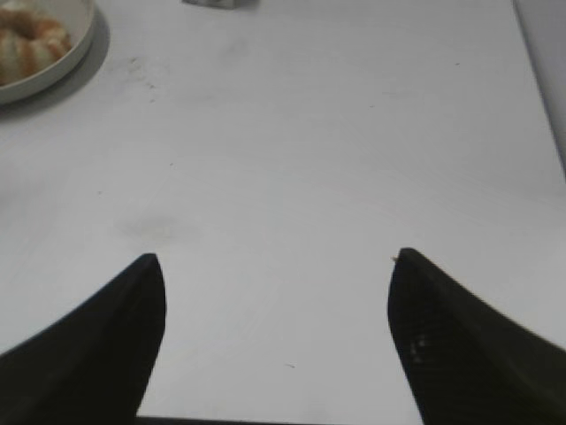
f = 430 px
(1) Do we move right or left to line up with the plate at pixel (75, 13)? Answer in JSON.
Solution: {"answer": "left"}
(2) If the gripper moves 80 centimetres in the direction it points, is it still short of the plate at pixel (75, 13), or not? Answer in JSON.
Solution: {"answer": false}
